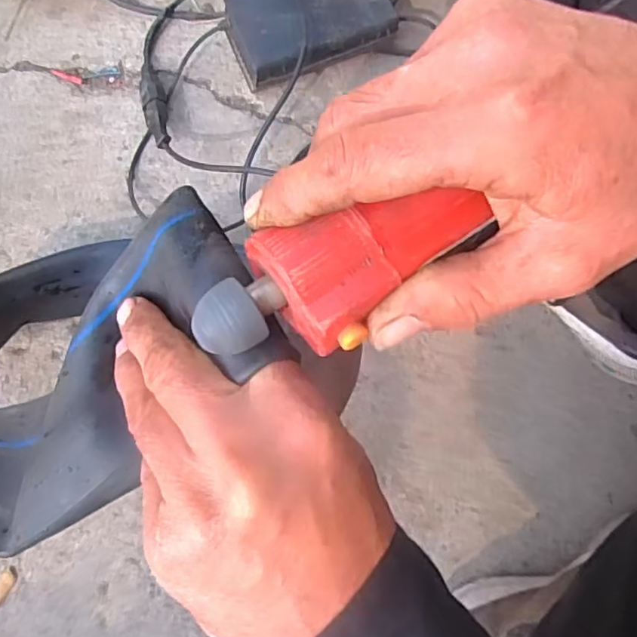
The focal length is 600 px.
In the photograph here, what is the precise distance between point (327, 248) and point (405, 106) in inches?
1.92

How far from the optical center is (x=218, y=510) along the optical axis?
0.18 meters

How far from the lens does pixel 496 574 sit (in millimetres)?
598

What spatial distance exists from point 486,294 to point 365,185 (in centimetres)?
5.1

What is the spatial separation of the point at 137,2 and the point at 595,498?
69.6 centimetres

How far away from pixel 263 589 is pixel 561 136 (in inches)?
5.99

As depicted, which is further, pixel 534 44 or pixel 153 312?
pixel 153 312

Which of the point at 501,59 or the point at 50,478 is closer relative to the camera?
the point at 501,59

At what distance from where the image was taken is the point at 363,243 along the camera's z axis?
0.612ft

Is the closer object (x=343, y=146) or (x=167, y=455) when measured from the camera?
(x=343, y=146)

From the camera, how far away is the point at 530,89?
0.15m

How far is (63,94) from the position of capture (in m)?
0.58

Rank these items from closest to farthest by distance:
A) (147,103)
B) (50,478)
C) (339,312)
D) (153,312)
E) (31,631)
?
(339,312)
(153,312)
(50,478)
(31,631)
(147,103)

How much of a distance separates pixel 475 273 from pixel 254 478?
0.09m

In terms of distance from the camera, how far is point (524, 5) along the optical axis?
173mm

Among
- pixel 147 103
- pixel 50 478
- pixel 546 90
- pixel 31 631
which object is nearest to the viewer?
pixel 546 90

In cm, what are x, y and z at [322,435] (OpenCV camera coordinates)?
(0.0, 3.4, 18.9)

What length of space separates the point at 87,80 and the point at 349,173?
0.54 meters

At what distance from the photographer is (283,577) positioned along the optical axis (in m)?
0.19

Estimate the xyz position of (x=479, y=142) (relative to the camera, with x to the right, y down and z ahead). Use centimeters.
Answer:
(4.1, -4.6, 15.6)

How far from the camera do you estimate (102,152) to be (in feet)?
1.90

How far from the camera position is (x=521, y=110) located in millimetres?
153

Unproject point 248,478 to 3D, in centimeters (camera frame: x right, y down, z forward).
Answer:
(-2.1, 4.5, 17.9)
